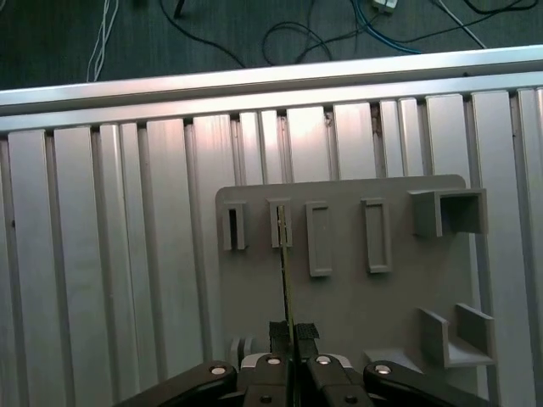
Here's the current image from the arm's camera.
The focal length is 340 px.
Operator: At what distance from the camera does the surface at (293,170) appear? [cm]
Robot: 28.2
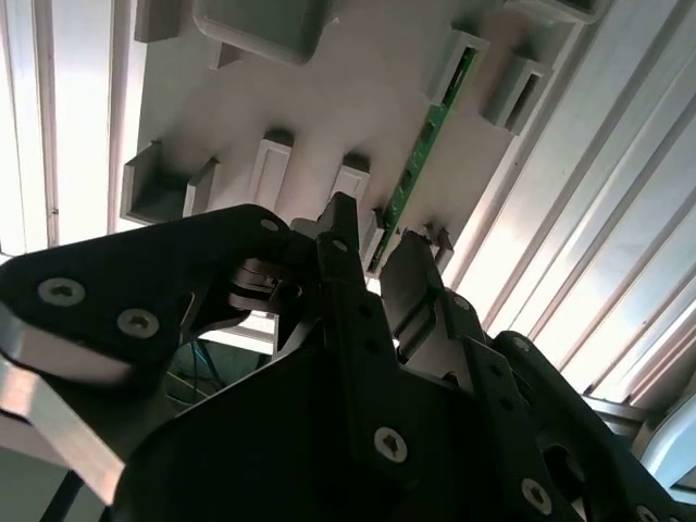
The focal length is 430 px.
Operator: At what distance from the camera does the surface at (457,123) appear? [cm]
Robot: 24.5
